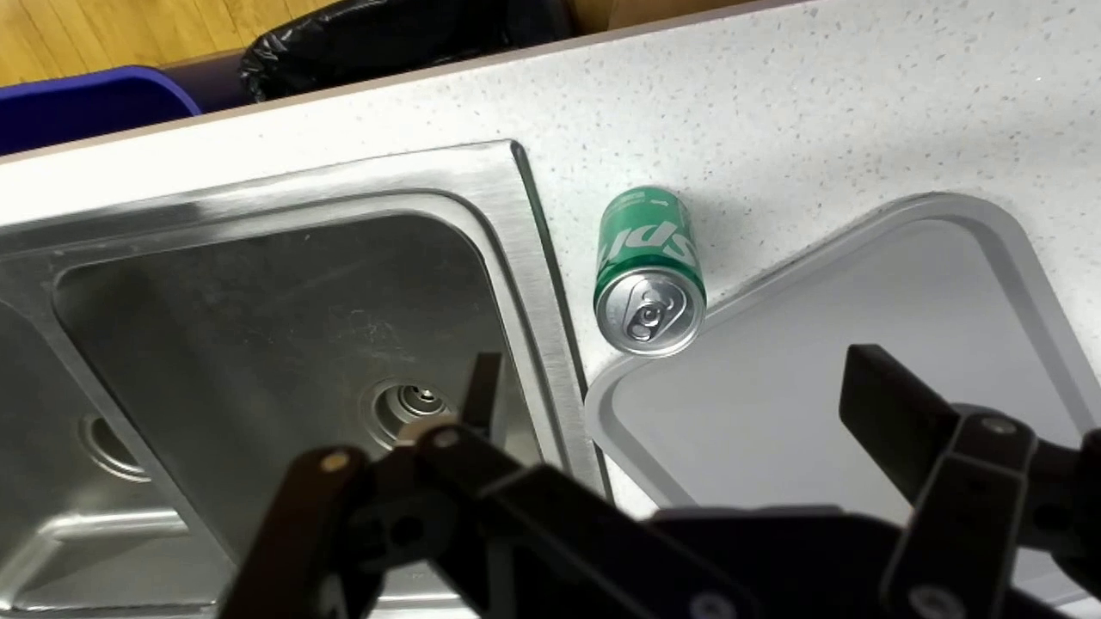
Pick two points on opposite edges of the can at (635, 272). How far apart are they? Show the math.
Actual span ~ 5.1 cm
Edge pixels: (597, 272), (700, 272)
Span in the image = 700 - 597 = 103 px
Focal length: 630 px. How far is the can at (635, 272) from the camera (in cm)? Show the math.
Distance from the camera = focal length * actual span / span in the image = 630 * 5.1 / 103 = 31.2 cm
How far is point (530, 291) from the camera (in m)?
0.432
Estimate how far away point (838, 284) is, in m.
0.405
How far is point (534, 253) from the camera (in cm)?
41.6
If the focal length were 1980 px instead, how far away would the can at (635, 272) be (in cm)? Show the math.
Distance from the camera = focal length * actual span / span in the image = 1980 * 5.1 / 103 = 98.0 cm
